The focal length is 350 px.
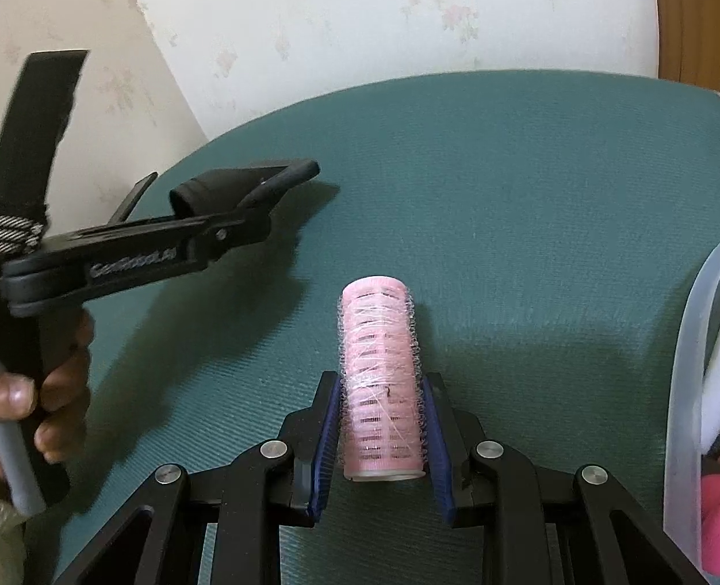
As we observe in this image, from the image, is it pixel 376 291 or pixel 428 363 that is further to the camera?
pixel 428 363

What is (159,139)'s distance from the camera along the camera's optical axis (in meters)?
0.520

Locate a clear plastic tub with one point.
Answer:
[705, 314]

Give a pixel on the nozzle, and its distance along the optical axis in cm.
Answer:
(229, 190), 18.8 cm

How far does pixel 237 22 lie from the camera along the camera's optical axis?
42.3 cm

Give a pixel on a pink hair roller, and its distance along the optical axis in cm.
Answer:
(381, 376), 10.7 cm

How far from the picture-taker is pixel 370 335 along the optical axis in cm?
11.5

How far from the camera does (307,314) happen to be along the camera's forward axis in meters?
0.184

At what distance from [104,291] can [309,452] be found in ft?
0.321

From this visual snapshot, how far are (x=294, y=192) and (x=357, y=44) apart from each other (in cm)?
35.0

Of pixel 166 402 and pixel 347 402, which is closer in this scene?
pixel 347 402

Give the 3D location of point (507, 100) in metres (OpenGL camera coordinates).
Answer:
(0.097, 0.128, -0.197)

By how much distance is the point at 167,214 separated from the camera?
0.332 metres

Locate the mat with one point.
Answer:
[551, 215]

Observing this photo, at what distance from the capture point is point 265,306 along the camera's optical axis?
0.653ft

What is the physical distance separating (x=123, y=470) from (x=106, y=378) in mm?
88

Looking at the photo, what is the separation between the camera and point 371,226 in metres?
0.198

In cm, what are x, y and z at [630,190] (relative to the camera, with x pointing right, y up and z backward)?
(14.1, 5.4, -14.1)

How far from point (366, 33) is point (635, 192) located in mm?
442

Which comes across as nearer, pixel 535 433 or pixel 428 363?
pixel 535 433

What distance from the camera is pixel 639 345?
11.1 cm
